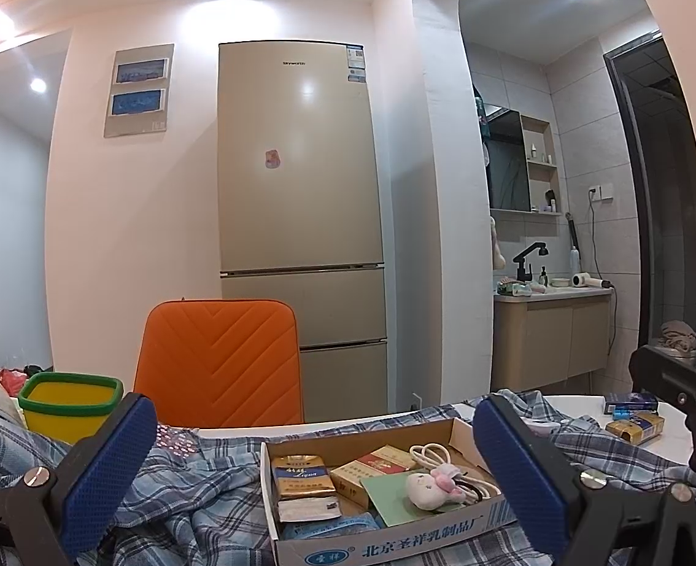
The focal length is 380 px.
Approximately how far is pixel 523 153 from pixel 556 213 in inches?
16.25

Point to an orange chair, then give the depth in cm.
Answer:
[219,363], 70.5 cm

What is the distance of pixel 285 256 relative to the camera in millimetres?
1149

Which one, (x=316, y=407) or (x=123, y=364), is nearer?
(x=316, y=407)

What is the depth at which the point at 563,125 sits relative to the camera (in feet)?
6.601

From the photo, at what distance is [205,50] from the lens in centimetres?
152.7

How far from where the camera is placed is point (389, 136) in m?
1.748

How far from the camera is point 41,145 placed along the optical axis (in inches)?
97.40

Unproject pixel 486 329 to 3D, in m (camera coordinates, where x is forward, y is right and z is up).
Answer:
(1.423, 0.552, -0.183)

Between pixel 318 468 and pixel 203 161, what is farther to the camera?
pixel 203 161

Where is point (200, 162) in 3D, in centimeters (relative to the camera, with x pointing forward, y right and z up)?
(155.0, -65.7, 55.0)

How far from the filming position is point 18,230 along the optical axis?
2.255m

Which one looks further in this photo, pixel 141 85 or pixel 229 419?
pixel 141 85

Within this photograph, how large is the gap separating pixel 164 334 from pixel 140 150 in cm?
119.0

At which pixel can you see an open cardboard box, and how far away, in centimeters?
[394, 544], 23.2 centimeters

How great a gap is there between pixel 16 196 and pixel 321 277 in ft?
9.801

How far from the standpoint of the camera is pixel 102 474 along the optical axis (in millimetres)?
68

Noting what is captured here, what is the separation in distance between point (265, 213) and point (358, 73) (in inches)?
24.20

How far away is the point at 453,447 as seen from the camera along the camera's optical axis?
433 mm
